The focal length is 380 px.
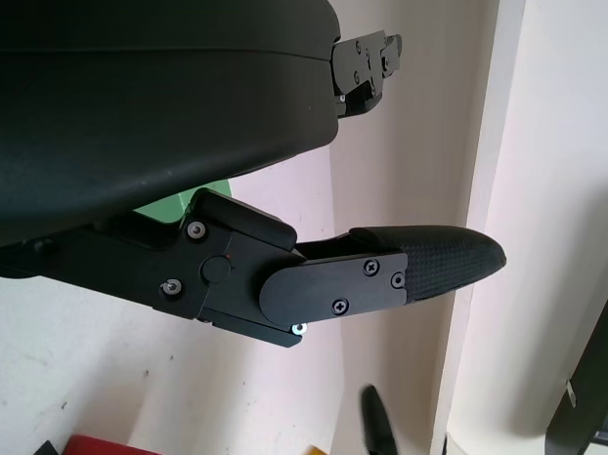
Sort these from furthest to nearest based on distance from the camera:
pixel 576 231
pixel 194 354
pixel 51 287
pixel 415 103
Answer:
pixel 576 231 > pixel 415 103 > pixel 194 354 > pixel 51 287

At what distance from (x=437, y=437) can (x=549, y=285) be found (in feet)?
1.350

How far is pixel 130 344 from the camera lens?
21.3cm

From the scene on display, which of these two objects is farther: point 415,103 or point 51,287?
point 415,103

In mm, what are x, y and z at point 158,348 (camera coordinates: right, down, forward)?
(-90, 75, 237)

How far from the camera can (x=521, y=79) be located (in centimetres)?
62.5

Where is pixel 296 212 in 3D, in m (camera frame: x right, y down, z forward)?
(-0.009, -0.019, 0.489)

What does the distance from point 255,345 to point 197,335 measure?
112 millimetres

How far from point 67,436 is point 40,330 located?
0.183ft

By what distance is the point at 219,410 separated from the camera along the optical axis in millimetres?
316

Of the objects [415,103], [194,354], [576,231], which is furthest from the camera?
[576,231]

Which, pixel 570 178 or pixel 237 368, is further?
pixel 570 178

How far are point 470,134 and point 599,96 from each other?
0.279m

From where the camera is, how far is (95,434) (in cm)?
19.1

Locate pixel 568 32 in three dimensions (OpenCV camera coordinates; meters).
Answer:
(0.410, -0.302, 0.585)

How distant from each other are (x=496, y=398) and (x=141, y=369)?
104.6 cm

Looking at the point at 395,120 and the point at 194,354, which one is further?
the point at 395,120

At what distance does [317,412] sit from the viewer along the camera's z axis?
646 mm

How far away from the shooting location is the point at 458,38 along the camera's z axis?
1.638ft

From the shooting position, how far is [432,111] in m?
0.555

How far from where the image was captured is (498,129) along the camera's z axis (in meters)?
0.473

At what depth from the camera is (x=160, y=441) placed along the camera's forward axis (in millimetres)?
242

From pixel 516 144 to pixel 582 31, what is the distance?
186mm
